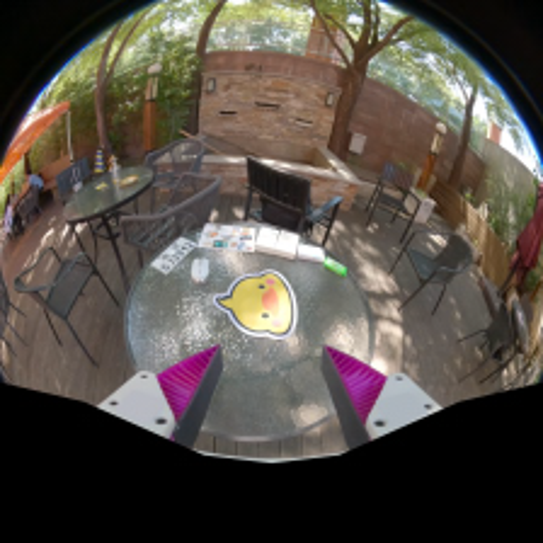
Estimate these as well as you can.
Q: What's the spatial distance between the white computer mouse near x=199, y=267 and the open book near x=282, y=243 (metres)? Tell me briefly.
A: Approximately 0.316 m.
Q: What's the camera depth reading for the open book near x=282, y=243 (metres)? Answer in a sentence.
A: It's about 0.789 m away.
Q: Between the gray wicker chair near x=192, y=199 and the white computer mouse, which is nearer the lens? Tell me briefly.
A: Should be the white computer mouse.
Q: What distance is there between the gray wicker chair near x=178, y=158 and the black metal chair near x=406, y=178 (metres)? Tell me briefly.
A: Roughly 2.917 m.
